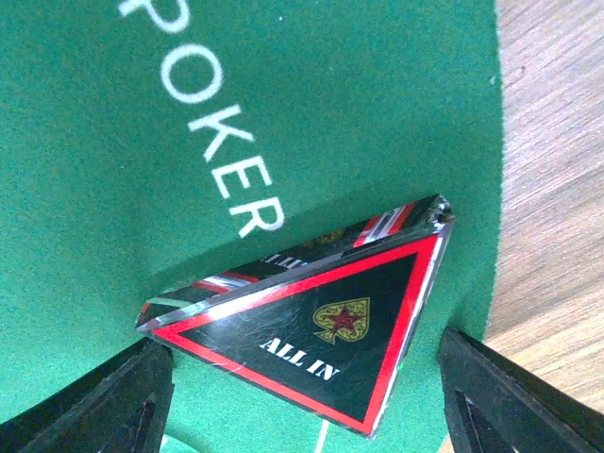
Which one is deeper in the image, point <124, 275> or point <188, 73>?
Answer: It's point <124, 275>.
I want to know how far point <424, 48> is from the camera.
Answer: I'd estimate 59 millimetres.
Depth estimate for point <436, 151>, please.
Answer: Somewhere near 67 millimetres.
